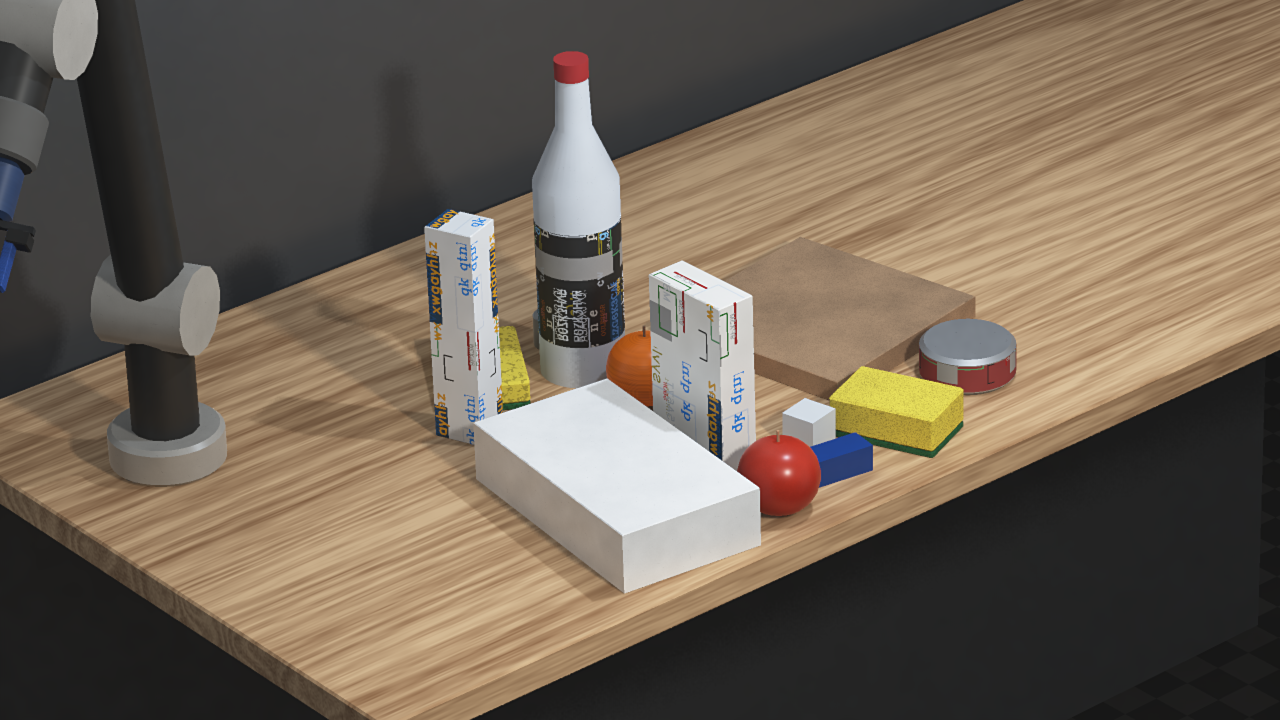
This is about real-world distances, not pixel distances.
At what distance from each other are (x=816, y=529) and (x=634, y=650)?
3.188 feet

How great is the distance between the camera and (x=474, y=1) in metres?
4.893

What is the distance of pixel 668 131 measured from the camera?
16.786ft

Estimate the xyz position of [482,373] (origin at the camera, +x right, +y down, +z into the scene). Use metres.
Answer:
(-0.135, 0.012, 4.514)

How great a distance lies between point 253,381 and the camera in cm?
465.8

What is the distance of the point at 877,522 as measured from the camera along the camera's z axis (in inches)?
174.79

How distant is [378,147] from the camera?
487.9 cm

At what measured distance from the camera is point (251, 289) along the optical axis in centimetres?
483.9

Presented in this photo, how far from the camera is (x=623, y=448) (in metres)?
4.415

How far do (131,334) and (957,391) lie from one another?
707mm

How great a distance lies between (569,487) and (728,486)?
0.131m

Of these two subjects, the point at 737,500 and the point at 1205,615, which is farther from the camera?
the point at 1205,615

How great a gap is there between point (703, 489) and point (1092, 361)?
466mm

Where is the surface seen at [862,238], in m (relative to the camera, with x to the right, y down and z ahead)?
(0.205, -0.112, 4.868)

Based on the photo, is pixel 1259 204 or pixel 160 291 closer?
pixel 160 291

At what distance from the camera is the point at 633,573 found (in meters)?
4.310

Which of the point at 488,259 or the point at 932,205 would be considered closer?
the point at 488,259

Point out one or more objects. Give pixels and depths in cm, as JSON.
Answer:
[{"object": "box", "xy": [463, 322], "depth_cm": 448.9}]
